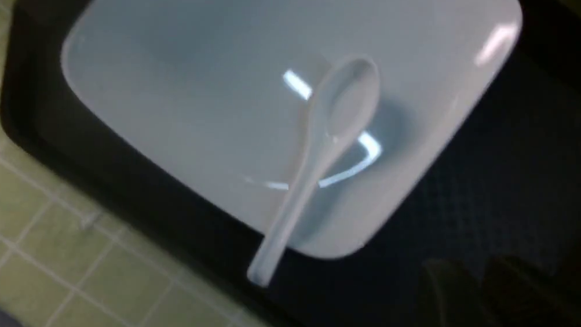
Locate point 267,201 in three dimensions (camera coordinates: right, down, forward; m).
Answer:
(-0.015, 0.025, 0.340)

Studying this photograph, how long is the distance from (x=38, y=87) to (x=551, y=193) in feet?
1.156

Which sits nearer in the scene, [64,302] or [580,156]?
[64,302]

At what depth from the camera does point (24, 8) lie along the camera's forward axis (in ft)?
1.026

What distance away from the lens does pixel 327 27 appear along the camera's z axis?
36.0 cm

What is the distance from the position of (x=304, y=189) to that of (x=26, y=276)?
18.2 centimetres

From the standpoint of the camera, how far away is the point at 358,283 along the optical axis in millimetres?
352

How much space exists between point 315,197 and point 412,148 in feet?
0.242

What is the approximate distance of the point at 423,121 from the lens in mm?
357

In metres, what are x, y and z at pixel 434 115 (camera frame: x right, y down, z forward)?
(0.097, -0.032, 0.357)

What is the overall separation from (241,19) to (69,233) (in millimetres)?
178

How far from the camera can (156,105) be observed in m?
0.338

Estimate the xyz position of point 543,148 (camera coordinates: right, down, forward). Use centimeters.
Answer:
(17.9, -1.0, 37.7)

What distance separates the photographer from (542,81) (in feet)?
1.246

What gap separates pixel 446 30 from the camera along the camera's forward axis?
364 mm

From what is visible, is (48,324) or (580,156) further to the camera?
(580,156)

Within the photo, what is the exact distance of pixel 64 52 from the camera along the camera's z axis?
12.51 inches

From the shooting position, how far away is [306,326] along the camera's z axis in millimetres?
344

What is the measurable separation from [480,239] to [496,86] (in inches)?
4.26

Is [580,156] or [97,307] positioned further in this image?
[580,156]

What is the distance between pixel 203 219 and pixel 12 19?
16.9cm
